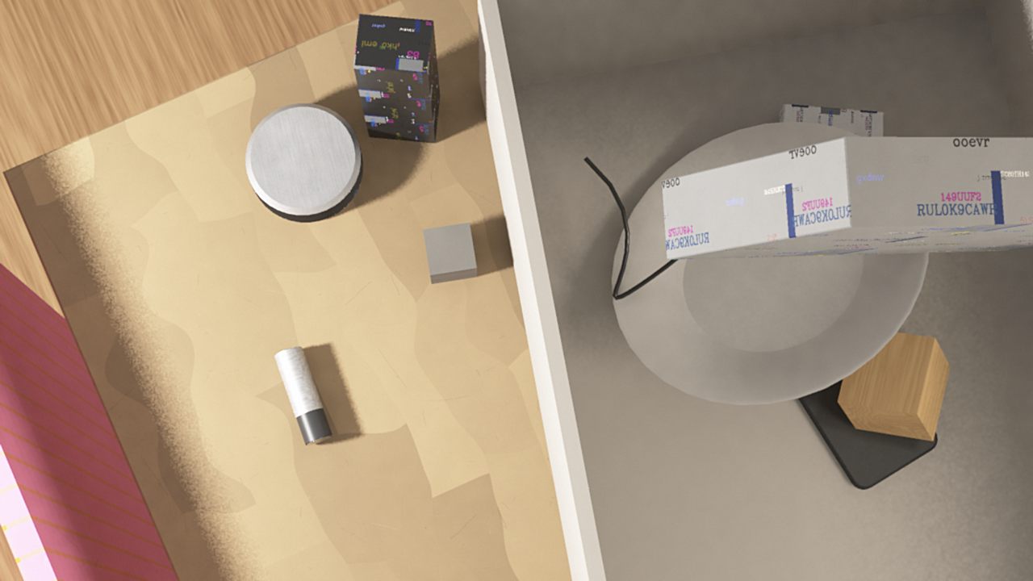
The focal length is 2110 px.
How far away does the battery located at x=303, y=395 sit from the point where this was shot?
1.53 m from the camera.
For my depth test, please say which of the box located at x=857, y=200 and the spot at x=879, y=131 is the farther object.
The spot at x=879, y=131 is further.
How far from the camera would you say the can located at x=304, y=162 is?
1.55 m.
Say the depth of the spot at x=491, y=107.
Around 1.48 m.
